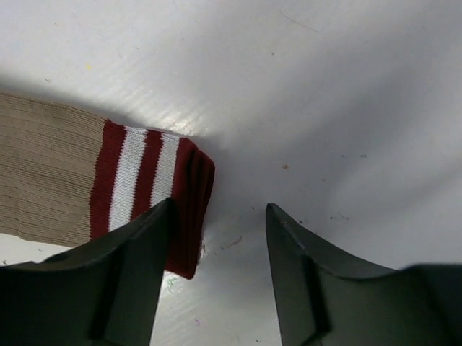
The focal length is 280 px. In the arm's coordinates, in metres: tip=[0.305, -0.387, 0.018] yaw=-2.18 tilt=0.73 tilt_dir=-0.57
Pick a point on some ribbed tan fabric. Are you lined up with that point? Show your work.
Ribbed tan fabric: pixel (50, 140)
Where the gripper would land if it went straight down: (219, 205)
Error right in the picture ≈ -0.091 m
Error up in the picture ≈ 0.034 m
Picture right, in the arm's axes = (cos(yaw), sin(yaw)) = (cos(-2.18), sin(-2.18)) = (-0.572, -0.820)
Picture up, in the arm's axes = (-sin(yaw), cos(yaw)) = (0.820, -0.572)
Move = error right × picture right + error up × picture up = -0.091 × (-0.572, -0.820) + 0.034 × (0.820, -0.572) = (0.080, 0.055) m
Goal = tip + move = (0.305, -0.387) + (0.080, 0.055) = (0.385, -0.332) m
Distance to move = √(0.080² + 0.055²) = 0.097 m
Lined up (within 0.02 m)? 0.097 ≥ 0.02, so no
